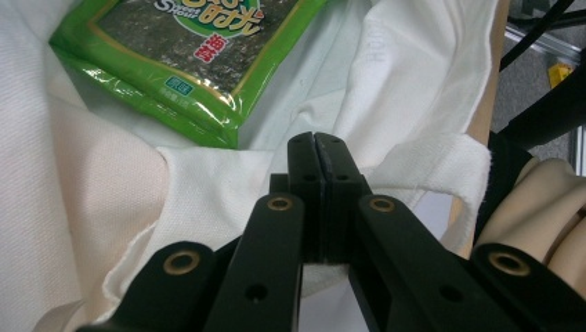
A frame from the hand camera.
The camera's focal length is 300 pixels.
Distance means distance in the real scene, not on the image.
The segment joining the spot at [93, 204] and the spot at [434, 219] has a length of 7.1 in.
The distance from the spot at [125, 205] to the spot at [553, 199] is 14.4 in.
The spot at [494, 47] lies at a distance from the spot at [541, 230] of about 6.6 in.
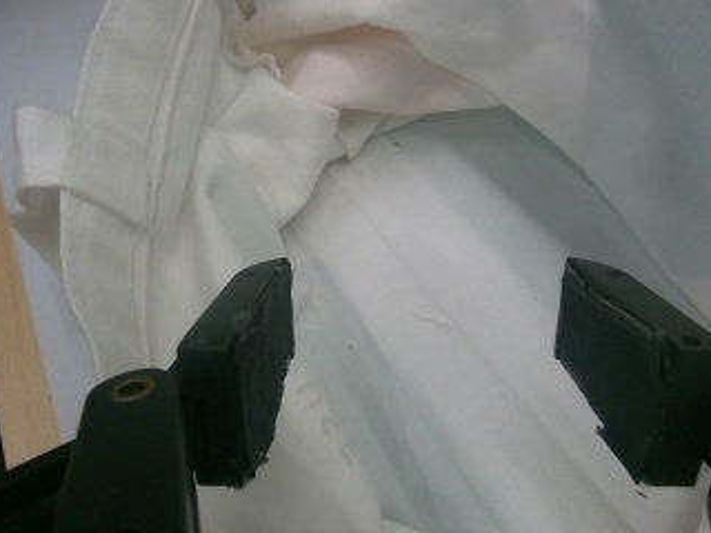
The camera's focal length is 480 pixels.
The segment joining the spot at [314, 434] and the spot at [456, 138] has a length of 6.4 in.
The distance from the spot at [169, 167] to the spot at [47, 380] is 4.7 in.
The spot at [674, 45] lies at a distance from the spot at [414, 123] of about 4.9 in.
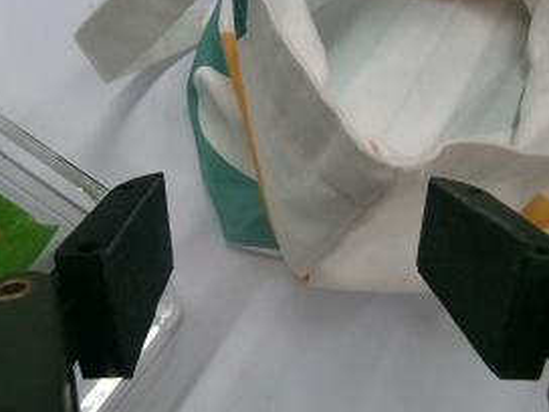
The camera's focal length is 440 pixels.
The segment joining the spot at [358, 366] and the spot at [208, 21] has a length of 8.7 in.
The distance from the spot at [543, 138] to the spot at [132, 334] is 8.4 in.
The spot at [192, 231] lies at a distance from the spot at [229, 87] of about 3.0 in.
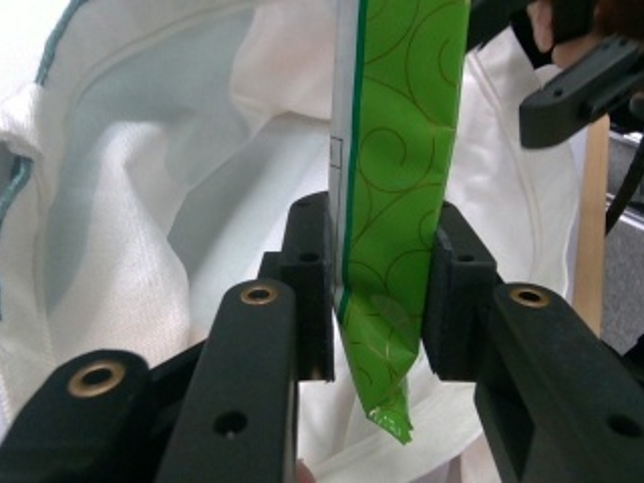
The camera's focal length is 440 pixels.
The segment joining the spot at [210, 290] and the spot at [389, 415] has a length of 6.3 in.
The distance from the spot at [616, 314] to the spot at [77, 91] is 49.1 in.
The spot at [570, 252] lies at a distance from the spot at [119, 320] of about 11.6 in.
